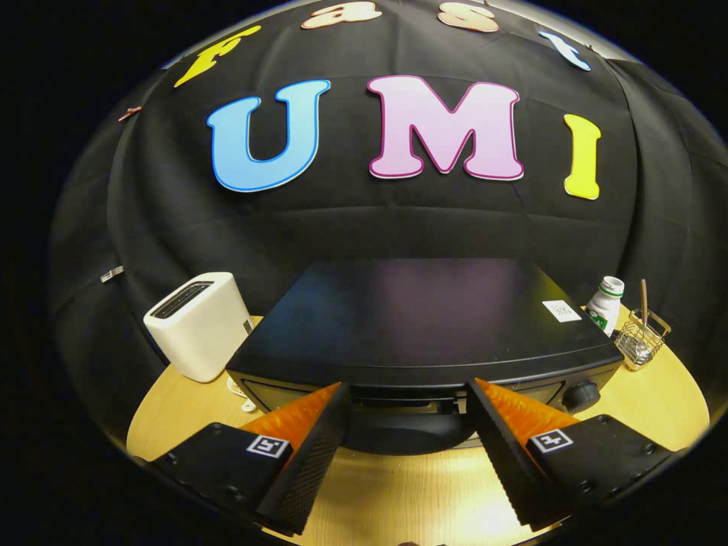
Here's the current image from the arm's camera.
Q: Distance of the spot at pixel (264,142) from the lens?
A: Looks like 0.479 metres.
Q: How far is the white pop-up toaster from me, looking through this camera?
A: 0.362 metres, roughly.
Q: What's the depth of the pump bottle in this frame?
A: I don't see the pump bottle anywhere in the frame.
